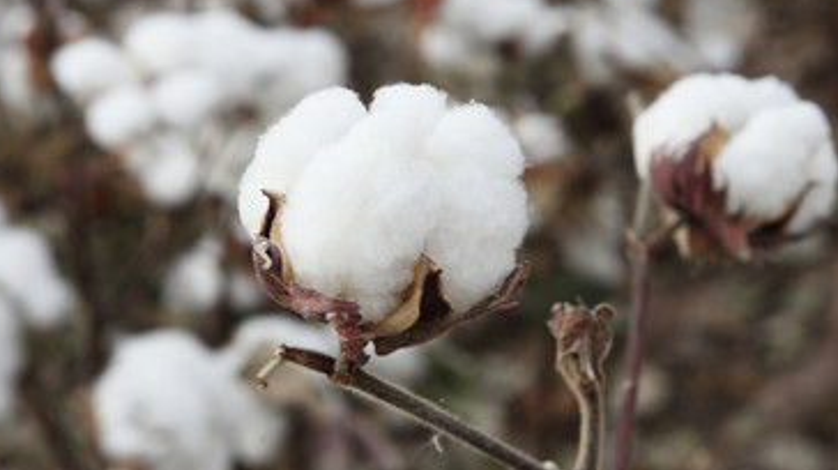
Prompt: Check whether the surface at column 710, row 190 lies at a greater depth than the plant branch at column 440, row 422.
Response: Yes.

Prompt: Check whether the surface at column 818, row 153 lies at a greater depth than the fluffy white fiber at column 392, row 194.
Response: Yes.

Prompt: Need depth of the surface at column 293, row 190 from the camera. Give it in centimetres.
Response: 39.6

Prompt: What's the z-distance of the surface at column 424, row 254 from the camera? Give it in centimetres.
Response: 39.5

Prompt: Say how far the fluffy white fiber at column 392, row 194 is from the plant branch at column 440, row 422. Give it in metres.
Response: 0.053

